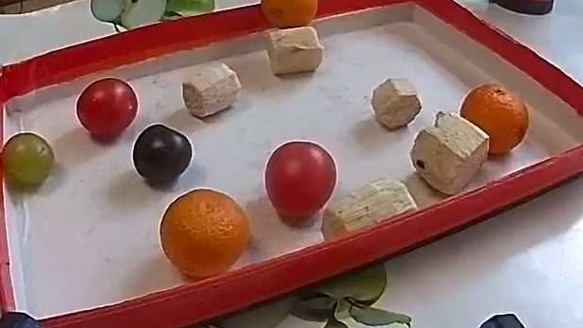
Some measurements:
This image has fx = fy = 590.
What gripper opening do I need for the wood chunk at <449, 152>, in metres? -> 0.031 m
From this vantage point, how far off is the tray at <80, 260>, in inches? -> 9.6 in
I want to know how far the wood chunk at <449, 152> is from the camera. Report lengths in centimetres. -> 24.9 cm
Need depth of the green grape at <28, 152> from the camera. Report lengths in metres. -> 0.275 m
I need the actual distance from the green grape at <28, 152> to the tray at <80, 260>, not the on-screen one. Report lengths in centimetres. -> 6.7 cm
